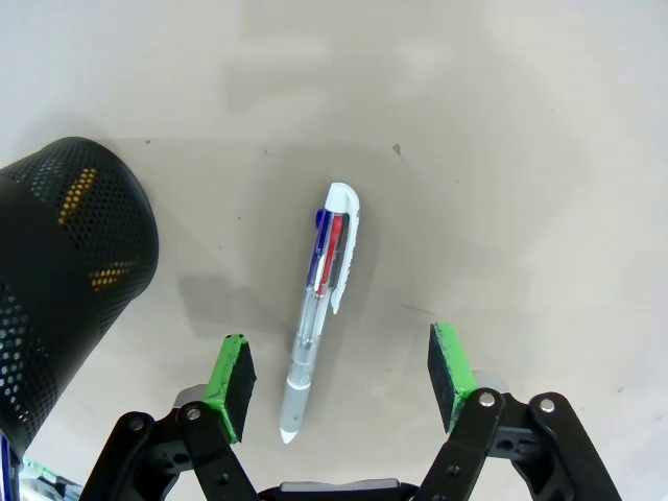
### Say the depth of pixel (x=326, y=317).
(A) 152 mm
(B) 86 mm
A

### Would you say pixel (x=84, y=187) lies more than 210 mm from where the camera is?
(A) Yes
(B) No
B

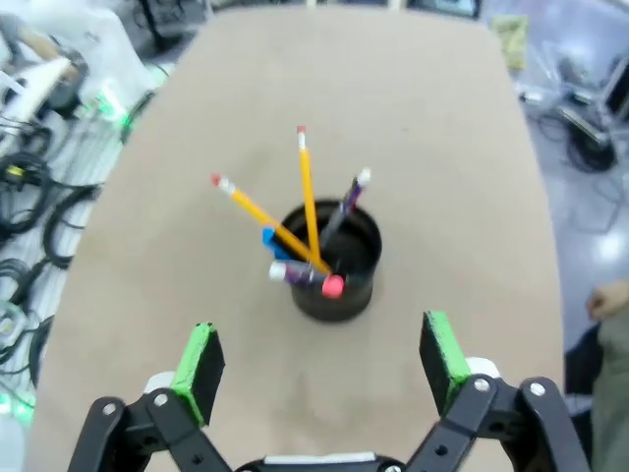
### Say the depth of pixel (x=67, y=248).
(A) 1013 mm
(B) 3240 mm
(C) 1812 mm
(D) 567 mm
D

### Would you say pixel (x=132, y=331) lies more than 600 mm from where the camera is?
(A) Yes
(B) No
B

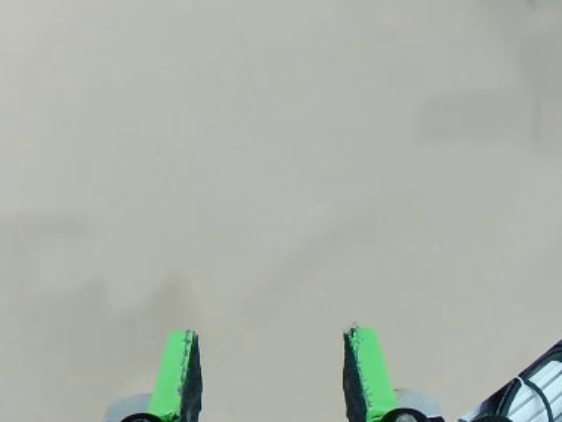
### Say the depth of pixel (x=358, y=36).
(A) 569 mm
(B) 374 mm
B

### Would you say pixel (x=51, y=246) lies more than 500 mm from where the camera is?
(A) Yes
(B) No
B

